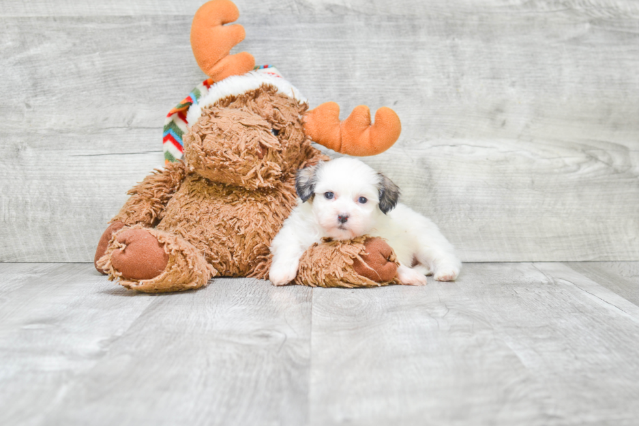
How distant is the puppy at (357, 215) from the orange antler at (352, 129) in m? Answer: 0.113 meters
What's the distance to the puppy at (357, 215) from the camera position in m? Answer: 0.859 meters
